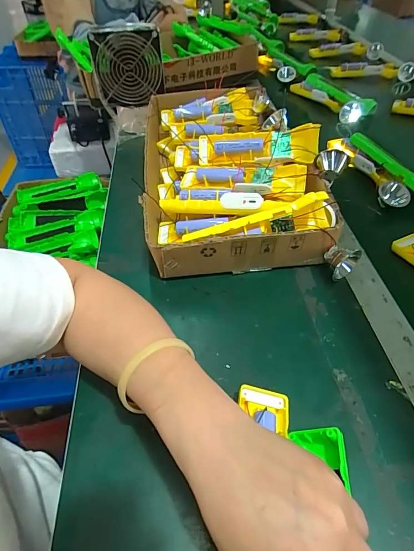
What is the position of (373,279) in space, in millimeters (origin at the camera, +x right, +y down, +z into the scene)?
(197, 4, 405)

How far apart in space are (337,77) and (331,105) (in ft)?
0.780

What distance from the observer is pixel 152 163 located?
53.4 centimetres

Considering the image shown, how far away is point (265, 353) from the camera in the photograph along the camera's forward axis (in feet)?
1.137

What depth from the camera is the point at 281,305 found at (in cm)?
38.3

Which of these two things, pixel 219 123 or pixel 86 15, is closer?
pixel 219 123

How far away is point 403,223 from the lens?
51.4 cm

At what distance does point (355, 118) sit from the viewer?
69.4cm

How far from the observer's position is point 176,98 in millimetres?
628

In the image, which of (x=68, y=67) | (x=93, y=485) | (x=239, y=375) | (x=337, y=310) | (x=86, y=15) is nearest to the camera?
(x=93, y=485)

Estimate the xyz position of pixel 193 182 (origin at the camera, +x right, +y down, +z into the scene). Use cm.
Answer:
(-1.8, -12.8, 46.3)

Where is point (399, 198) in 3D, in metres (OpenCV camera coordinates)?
(0.277, -0.111, 0.489)

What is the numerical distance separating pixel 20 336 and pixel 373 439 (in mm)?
289

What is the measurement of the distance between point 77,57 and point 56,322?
0.694 m

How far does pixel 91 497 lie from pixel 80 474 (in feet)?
0.059

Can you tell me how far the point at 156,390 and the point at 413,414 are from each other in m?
0.232

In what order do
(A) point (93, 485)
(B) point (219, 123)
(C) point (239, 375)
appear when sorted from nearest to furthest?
(A) point (93, 485), (C) point (239, 375), (B) point (219, 123)

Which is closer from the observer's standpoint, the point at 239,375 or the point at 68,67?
the point at 239,375

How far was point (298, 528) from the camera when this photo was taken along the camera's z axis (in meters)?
0.170

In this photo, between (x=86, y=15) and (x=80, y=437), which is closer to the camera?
(x=80, y=437)

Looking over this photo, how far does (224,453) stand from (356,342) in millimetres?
215

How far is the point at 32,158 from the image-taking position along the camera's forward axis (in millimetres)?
1849

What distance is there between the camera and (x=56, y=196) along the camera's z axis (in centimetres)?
69.8
